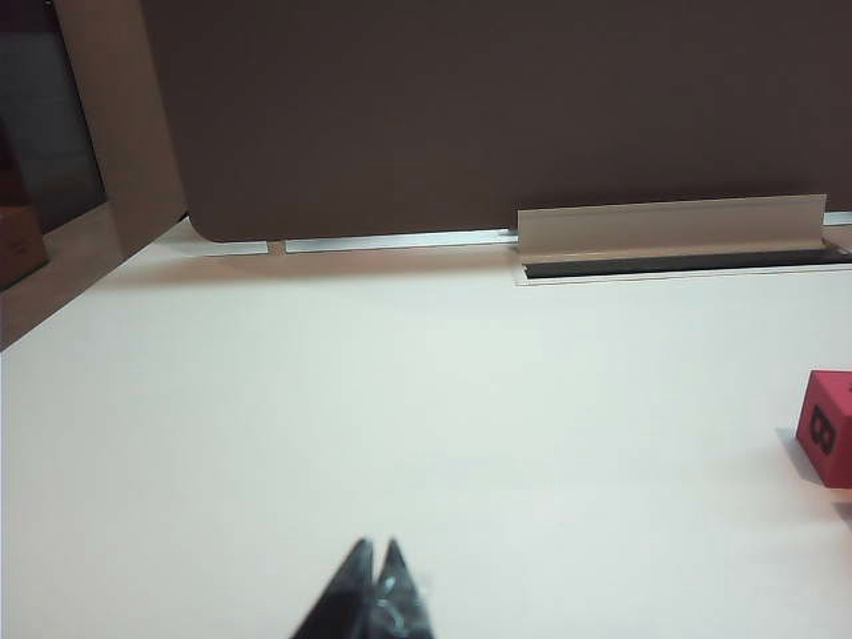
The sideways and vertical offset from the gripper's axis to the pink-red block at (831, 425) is 9 in right and 5 in down.
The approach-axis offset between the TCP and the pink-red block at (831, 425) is 8 in.
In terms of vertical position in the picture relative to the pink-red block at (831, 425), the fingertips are further down.
